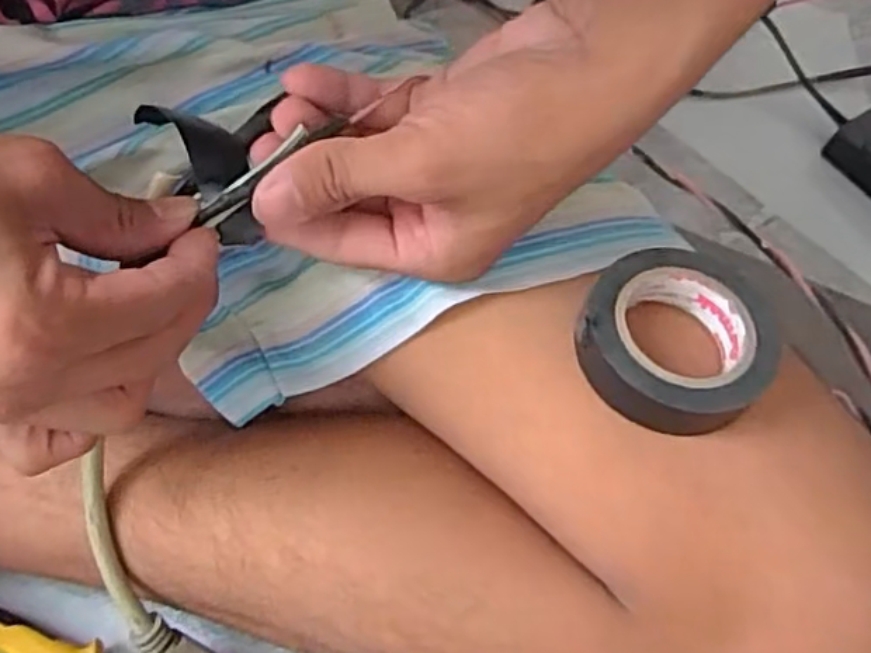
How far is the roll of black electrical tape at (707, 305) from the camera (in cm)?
27.0
